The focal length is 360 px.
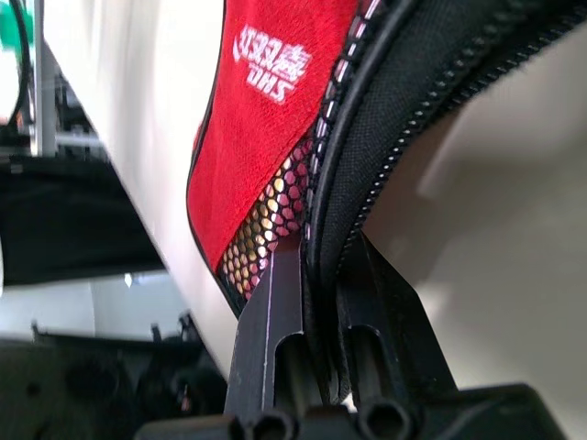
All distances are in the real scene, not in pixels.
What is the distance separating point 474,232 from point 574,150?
0.080 feet

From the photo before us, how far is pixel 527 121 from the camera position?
0.246ft

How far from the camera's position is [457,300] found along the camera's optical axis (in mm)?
83

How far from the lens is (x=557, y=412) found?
72 millimetres

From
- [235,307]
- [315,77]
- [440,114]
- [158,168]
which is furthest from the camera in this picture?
[158,168]

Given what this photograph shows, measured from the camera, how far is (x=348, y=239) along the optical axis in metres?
0.071

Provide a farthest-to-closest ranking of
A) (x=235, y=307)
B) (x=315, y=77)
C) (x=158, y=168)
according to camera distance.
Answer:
(x=158, y=168) > (x=235, y=307) > (x=315, y=77)

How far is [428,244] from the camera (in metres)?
0.086

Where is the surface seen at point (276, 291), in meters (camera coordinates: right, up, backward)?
(-0.002, -0.014, -0.070)

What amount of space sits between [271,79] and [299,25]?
16mm

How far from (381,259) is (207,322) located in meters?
0.127

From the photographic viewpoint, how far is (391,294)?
0.223ft

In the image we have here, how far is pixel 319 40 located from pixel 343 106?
0.125ft

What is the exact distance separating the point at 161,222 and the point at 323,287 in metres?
0.171

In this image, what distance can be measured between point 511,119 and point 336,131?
42 mm

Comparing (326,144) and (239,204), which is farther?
(239,204)

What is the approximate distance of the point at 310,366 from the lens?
0.063 metres

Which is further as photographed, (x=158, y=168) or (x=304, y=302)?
(x=158, y=168)

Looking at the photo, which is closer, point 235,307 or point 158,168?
point 235,307

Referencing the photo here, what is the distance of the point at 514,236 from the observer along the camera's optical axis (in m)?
0.078

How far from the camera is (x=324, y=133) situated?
0.066 metres

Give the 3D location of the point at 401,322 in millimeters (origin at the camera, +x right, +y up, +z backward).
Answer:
(20, -18, -63)

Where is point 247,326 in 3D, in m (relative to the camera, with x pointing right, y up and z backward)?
(-0.008, -0.020, -0.066)
